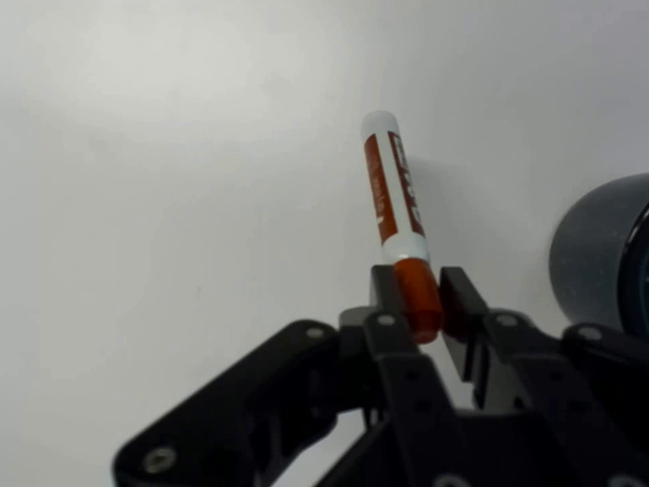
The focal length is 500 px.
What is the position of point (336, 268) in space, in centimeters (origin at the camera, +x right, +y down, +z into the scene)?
(0.7, 1.5, 29.1)

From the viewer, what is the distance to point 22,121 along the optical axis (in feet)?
1.004

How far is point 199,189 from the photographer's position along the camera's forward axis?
0.297 metres

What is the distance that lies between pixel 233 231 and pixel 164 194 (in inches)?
1.88

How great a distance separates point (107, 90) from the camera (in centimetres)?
29.9

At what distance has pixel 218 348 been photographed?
302mm

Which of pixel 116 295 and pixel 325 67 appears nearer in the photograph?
pixel 325 67

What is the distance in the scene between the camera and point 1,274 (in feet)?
1.029

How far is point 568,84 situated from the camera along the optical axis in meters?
0.272

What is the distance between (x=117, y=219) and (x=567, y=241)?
0.838 feet

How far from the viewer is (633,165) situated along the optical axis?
27.1 centimetres

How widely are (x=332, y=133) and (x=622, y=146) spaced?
6.26 inches

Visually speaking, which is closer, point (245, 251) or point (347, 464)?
point (347, 464)

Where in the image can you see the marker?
[393, 183]

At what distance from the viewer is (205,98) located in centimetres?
29.4

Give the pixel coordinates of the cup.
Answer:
(591, 249)

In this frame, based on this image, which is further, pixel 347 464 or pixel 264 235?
pixel 264 235

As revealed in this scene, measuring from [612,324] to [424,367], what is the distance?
132mm

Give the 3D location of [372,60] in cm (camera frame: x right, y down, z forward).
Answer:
(2.7, -10.4, 28.3)
